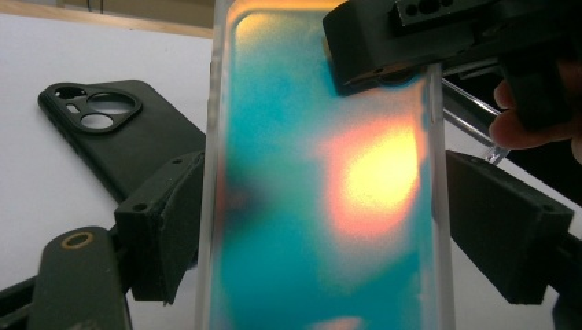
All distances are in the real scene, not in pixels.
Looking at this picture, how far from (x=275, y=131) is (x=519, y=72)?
106 mm

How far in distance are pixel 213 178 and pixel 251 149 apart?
1.3cm

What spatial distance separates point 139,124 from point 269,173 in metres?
0.160

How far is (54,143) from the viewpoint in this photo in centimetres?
18.1

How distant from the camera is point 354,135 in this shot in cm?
8.3

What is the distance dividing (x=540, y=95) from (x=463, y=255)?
0.148 meters

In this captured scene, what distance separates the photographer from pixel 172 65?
0.309m

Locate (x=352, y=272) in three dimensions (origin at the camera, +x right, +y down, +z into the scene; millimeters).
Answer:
(16, 28, 76)

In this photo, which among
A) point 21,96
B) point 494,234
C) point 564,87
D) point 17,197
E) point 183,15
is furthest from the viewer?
point 183,15

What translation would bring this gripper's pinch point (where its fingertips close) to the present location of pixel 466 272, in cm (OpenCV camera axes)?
(11.4, 7.4, 9.9)

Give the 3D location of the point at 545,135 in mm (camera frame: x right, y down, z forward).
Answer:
(101, -12, 117)

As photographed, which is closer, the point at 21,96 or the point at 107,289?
the point at 107,289

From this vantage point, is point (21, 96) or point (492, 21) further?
point (21, 96)

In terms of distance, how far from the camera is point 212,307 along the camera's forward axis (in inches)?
3.01

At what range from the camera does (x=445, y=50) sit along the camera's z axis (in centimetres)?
8.9

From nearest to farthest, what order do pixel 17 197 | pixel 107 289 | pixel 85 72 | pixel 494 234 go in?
pixel 107 289
pixel 494 234
pixel 17 197
pixel 85 72

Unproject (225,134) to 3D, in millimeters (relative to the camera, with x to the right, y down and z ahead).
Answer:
(-19, -9, 86)

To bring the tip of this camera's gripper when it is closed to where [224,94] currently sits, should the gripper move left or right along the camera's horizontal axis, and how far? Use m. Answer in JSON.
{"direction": "left", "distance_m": 0.029}

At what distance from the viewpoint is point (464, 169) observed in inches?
3.18

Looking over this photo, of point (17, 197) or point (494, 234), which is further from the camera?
point (17, 197)

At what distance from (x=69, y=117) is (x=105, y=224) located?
8.2 cm

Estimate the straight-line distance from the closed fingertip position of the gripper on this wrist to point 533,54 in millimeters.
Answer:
98

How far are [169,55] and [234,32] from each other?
0.274m

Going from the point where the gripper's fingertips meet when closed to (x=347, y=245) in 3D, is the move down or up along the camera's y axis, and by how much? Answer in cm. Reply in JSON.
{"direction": "down", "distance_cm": 1.9}

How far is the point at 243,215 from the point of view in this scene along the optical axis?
81 mm

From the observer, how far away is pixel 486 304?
0.193 meters

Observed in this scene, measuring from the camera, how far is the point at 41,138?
18.1cm
